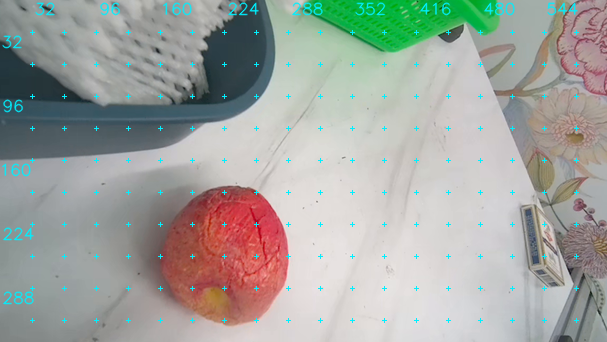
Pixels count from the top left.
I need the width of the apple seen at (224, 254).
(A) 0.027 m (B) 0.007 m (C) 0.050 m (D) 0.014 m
C

